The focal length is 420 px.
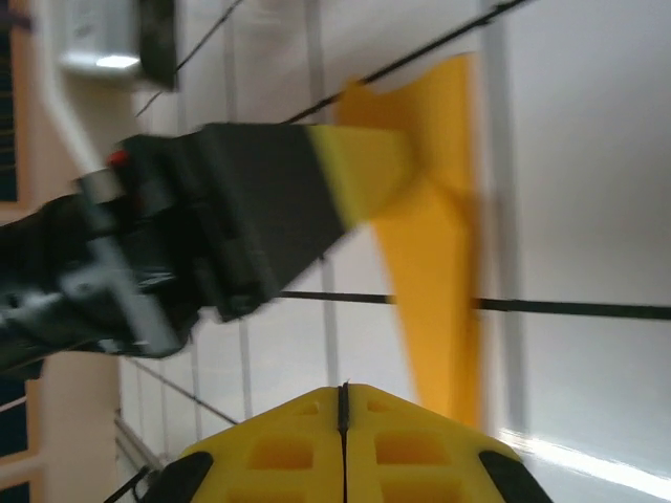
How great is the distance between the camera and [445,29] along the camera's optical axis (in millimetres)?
156

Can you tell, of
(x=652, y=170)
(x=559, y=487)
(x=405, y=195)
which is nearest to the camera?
(x=652, y=170)

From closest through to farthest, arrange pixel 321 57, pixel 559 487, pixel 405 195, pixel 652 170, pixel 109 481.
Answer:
pixel 652 170 < pixel 559 487 < pixel 405 195 < pixel 321 57 < pixel 109 481

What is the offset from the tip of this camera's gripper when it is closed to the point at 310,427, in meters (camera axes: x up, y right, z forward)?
(0.005, -0.006, -0.022)

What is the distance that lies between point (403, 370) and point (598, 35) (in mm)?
136

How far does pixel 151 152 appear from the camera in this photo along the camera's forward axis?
0.126m

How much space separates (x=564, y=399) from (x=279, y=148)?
0.118 m

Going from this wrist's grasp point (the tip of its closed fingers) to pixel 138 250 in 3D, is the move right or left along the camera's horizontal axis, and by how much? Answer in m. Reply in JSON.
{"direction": "left", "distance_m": 0.059}

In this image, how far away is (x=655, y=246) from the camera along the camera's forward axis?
0.357 feet

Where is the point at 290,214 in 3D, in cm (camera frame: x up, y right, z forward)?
(1.3, -1.4, 13.0)

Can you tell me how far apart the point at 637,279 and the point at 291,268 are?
9.9 centimetres

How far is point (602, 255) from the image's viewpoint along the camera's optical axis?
0.118m

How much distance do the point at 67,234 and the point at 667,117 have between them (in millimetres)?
187

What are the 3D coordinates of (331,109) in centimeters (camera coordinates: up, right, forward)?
(7.4, -0.2, 20.9)

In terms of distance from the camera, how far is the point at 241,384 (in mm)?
301

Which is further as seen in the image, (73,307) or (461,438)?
(73,307)

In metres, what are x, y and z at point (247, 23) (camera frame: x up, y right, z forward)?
(0.154, -0.058, 0.273)

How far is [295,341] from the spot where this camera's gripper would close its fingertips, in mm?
154

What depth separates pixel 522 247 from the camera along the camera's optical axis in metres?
0.137

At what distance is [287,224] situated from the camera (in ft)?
0.426

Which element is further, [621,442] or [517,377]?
[517,377]

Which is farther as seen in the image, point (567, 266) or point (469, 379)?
point (469, 379)

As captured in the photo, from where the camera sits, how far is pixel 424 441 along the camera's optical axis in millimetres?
70

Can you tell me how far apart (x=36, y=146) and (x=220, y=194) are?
0.619 m

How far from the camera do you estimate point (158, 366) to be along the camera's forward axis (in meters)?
0.457

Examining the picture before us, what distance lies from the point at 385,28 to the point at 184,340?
0.152 metres

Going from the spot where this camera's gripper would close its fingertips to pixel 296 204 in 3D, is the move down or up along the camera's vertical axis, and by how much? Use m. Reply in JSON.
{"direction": "up", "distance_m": 0.050}
